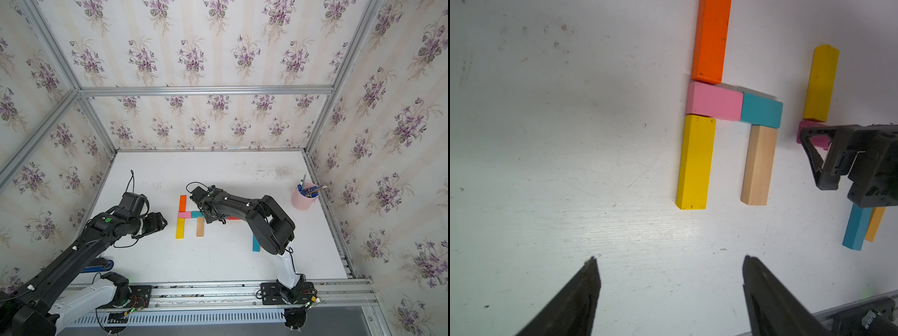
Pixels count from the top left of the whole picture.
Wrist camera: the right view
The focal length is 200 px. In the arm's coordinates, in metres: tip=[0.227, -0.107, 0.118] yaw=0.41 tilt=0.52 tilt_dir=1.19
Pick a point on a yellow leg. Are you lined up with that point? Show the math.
Yellow leg: at (695, 162)
Going straight down, the gripper lands at: (633, 197)
Gap right in the picture ≈ 0.059 m
Gap up in the picture ≈ 0.030 m
Picture right, in the arm's axes = (cos(yaw), sin(yaw)) = (cos(0.41), sin(0.41)) = (0.917, 0.399)
Picture up, in the arm's axes = (-sin(yaw), cos(yaw)) = (-0.399, 0.917)
Move = gap right × picture right + gap up × picture up = 0.059 × (0.917, 0.399) + 0.030 × (-0.399, 0.917) = (0.042, 0.051) m
New position = tip + move = (0.227, -0.107) + (0.042, 0.051) = (0.269, -0.056) m
Length of the move = √(0.042² + 0.051²) = 0.066 m
Lined up (within 0.02 m)? 0.066 ≥ 0.02, so no
